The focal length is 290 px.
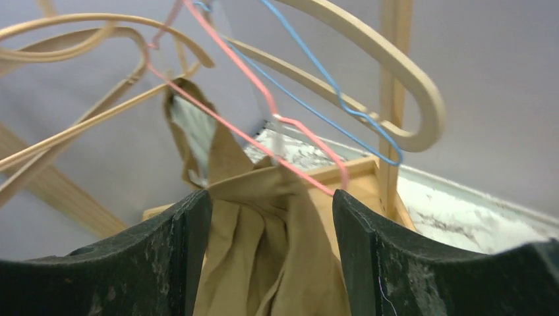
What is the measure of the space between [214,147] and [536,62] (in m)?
0.446

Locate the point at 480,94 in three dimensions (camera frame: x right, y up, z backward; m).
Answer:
(0.316, 0.104, -0.448)

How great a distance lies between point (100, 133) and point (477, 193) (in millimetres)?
767

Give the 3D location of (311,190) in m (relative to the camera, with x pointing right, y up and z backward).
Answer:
(0.071, -0.072, -0.672)

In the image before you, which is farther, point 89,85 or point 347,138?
point 347,138

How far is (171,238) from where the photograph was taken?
9.6cm

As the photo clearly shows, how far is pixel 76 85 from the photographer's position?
1.643 feet

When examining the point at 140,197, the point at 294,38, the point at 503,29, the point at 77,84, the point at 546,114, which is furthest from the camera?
the point at 140,197

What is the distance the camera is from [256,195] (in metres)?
0.276

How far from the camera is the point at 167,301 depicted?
0.093 metres

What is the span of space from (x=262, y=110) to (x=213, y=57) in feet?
0.789

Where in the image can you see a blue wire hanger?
[312, 56]

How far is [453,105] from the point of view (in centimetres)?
48.9

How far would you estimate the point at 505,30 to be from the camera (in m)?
0.374

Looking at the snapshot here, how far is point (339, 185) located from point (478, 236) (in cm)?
28.2

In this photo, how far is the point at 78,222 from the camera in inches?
18.60

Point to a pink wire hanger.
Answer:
(263,88)

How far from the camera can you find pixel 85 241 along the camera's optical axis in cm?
60.2

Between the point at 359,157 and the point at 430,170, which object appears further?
the point at 359,157
